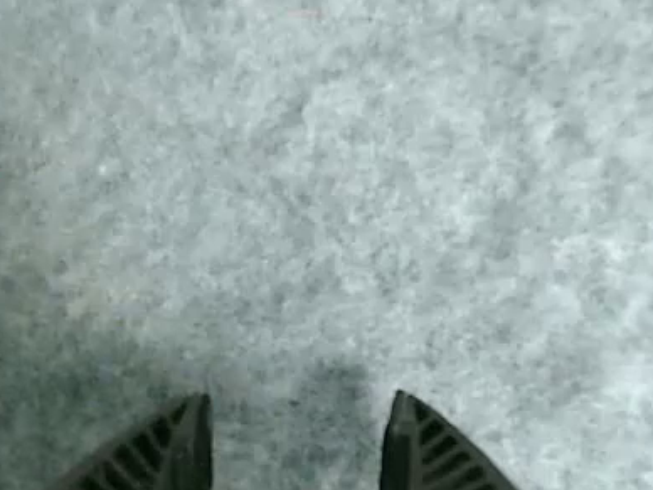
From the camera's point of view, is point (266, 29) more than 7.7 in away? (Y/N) N.
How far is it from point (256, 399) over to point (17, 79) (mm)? Roughly 77 mm.
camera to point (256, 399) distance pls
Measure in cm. 13.1 cm.
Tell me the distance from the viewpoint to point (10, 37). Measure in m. Roughly 0.146 m from the viewpoint.
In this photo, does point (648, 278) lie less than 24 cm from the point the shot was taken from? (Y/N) Y.
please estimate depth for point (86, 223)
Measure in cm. Roughly 13.8 cm.
